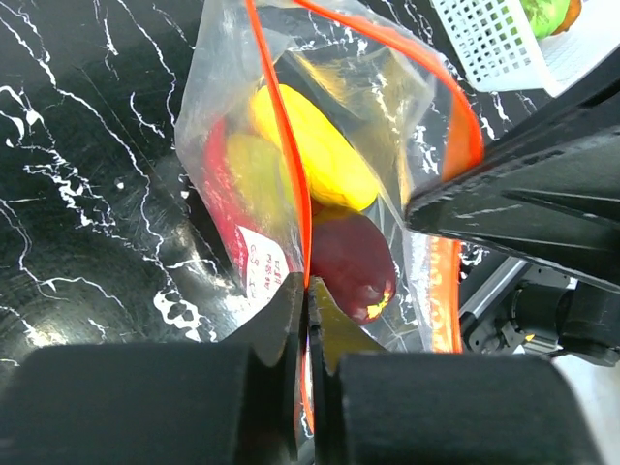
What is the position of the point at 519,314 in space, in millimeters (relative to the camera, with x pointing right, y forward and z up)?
(257, 462, -97)

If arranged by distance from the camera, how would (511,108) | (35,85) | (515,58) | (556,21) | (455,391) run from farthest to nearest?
(511,108) → (556,21) → (515,58) → (35,85) → (455,391)

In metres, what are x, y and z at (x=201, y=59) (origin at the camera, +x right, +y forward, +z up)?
(-0.093, 0.320, 0.151)

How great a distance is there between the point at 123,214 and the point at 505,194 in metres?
0.27

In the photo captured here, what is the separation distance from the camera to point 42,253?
273 millimetres

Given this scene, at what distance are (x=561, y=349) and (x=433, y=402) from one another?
47.6cm

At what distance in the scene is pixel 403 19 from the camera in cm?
41.1

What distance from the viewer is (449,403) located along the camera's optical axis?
1.27 inches

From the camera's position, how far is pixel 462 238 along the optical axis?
5.65 inches

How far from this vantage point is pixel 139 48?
30.0 centimetres

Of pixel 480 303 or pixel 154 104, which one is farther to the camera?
pixel 480 303

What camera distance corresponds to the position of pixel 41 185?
27.3 cm

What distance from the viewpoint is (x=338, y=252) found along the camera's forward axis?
0.771 ft

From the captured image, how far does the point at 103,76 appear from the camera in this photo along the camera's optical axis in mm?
289

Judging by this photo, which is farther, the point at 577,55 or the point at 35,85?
the point at 577,55

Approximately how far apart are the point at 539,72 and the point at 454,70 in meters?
0.11

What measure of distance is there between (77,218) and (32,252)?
3.8 cm
